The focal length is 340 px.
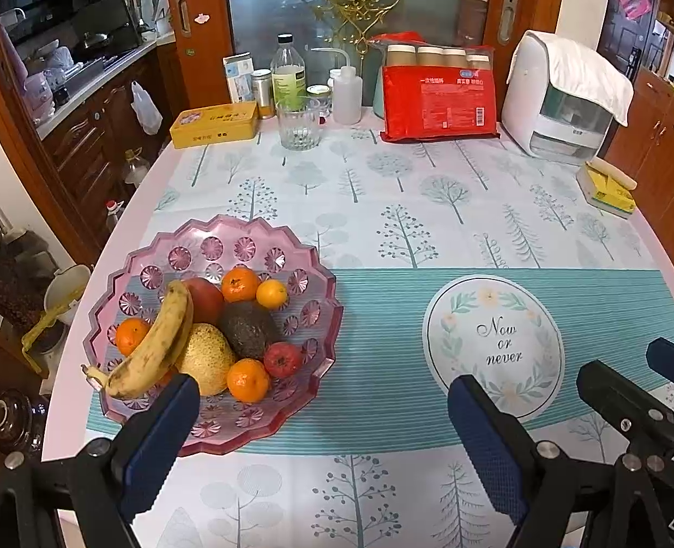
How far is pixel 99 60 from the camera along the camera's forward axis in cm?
111.5

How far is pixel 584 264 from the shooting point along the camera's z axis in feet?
1.521

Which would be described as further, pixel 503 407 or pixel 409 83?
pixel 409 83

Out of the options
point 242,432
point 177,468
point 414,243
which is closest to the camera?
point 242,432

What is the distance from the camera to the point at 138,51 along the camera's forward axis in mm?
1408

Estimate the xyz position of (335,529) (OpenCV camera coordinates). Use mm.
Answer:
(2, 238, 248)

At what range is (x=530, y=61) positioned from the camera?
529 mm

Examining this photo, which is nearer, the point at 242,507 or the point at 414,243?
the point at 242,507

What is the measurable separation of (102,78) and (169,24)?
904 mm

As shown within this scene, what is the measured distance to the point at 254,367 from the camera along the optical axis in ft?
0.953

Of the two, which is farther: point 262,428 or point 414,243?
point 414,243

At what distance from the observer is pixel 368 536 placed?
243 millimetres

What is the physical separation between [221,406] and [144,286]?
0.178 metres

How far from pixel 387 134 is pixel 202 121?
386 millimetres

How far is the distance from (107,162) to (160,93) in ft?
2.500

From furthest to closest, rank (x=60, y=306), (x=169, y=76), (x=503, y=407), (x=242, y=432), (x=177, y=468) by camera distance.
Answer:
(x=169, y=76)
(x=60, y=306)
(x=503, y=407)
(x=177, y=468)
(x=242, y=432)

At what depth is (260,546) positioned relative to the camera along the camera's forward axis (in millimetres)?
232

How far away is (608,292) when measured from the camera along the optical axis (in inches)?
16.86

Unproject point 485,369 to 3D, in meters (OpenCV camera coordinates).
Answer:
(0.175, 0.109, 0.355)

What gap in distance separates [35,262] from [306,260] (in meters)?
1.404

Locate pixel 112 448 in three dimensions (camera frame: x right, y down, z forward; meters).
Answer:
(-0.058, 0.045, 0.064)

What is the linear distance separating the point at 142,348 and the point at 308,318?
0.167m

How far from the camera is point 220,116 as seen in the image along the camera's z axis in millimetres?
626
